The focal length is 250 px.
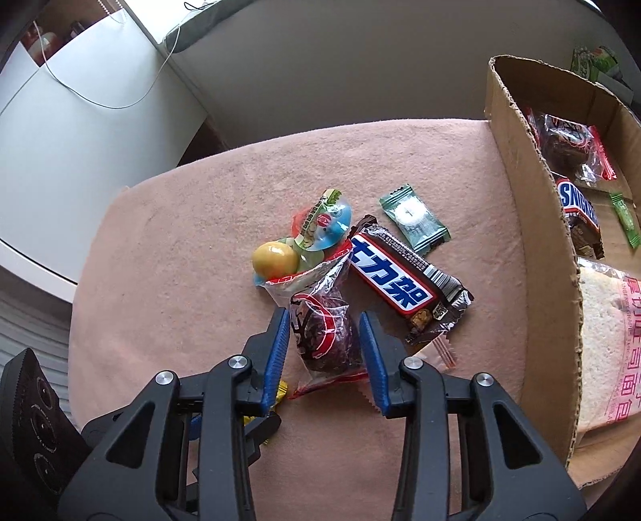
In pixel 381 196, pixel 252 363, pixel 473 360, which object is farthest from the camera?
pixel 381 196

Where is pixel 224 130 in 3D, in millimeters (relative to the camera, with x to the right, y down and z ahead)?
(-327, -413, 715)

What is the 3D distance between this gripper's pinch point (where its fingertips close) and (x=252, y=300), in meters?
0.057

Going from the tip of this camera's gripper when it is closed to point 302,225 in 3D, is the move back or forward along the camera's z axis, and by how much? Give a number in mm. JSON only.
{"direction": "forward", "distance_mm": 27}

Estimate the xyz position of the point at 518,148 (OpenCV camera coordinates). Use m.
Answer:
(0.110, -0.059, 0.096)

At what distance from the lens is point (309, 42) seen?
419 mm

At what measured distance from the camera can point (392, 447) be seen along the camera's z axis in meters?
0.096

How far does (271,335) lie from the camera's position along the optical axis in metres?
0.095

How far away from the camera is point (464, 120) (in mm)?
165

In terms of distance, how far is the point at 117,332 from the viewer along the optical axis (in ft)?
0.655

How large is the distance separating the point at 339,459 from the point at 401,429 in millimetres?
38

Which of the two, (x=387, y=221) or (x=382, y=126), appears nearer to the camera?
(x=387, y=221)

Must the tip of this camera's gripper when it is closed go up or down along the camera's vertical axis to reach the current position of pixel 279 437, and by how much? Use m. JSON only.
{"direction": "down", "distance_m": 0.073}

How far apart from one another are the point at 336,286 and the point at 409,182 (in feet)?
0.299

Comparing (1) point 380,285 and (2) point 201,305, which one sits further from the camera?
(2) point 201,305

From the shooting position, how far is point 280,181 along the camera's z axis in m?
0.198

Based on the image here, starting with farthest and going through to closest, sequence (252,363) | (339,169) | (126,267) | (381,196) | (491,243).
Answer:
(126,267)
(339,169)
(381,196)
(491,243)
(252,363)

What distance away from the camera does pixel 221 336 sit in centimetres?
15.7

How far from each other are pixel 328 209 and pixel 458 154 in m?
0.109

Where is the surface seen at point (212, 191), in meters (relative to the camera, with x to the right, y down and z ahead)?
(-0.110, -0.062, 0.227)

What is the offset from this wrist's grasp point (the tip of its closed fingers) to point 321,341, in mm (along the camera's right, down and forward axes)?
(-1, 3, -25)

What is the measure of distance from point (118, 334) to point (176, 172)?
8.55 inches

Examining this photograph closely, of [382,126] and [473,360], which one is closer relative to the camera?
[473,360]

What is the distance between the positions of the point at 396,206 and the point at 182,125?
70.4cm

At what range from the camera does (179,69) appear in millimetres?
472

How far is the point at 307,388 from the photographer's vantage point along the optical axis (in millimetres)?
111

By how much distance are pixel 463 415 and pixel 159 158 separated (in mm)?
725
